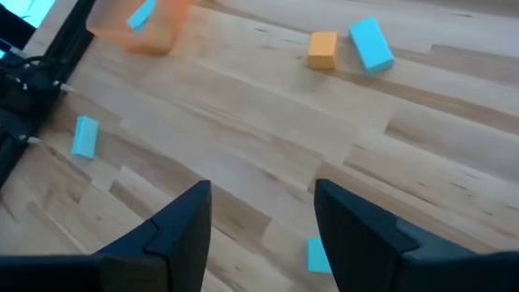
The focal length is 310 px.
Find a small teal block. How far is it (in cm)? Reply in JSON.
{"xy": [370, 43], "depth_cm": 33.9}
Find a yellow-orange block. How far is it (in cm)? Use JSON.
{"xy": [322, 46], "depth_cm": 34.4}
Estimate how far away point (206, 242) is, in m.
0.092
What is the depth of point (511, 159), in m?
0.272
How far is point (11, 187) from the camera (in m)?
0.524
